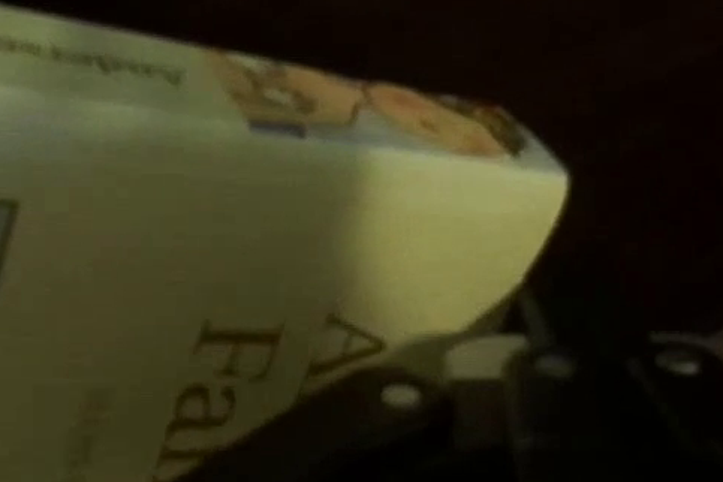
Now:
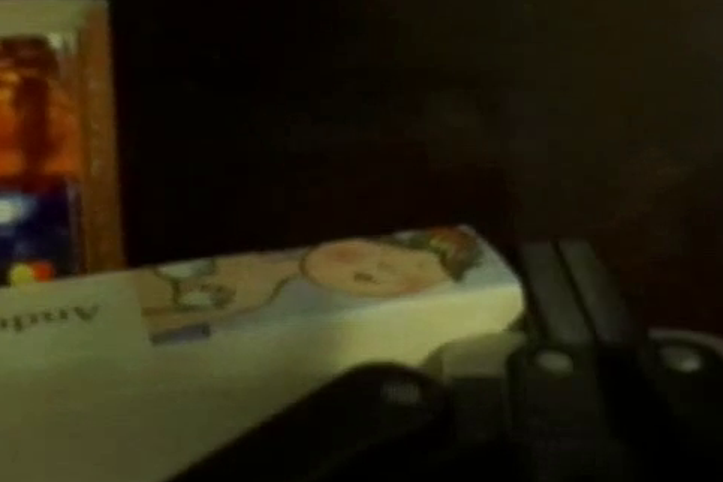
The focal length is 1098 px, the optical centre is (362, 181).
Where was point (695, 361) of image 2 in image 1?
on the gripper
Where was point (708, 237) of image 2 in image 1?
out of view
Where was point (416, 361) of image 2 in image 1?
moved
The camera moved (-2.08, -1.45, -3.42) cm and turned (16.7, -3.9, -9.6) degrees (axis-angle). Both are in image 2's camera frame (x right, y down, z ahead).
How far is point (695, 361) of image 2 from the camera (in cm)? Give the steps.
In image 1: it moves with the camera, so can't triangulate
Estimated depth ≈ 12.8 cm
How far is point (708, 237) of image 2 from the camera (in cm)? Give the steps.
In image 1: out of view, so can't triangulate
Estimated depth ≈ 19.8 cm
